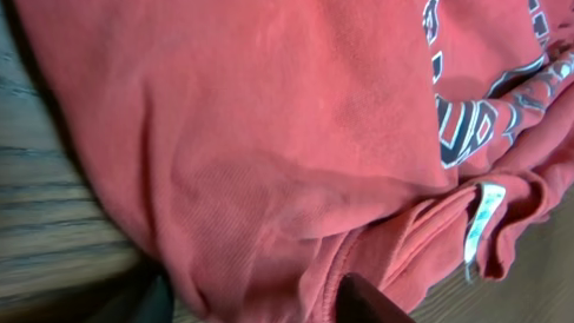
**Question:** Is the white tag at pixel (493, 191) found to the left or right of the red cloth at pixel (241, 60) in this wrist-cam image?
**Answer:** right

**Question:** Relative to where the white tag at pixel (493, 191) is, is the red cloth at pixel (241, 60) farther from the lens or closer to it?
**Answer:** closer

**Question:** Hey, in this wrist-cam shot, is the red cloth at pixel (241, 60) down or up from the white tag at pixel (493, 191)?
**Answer:** up

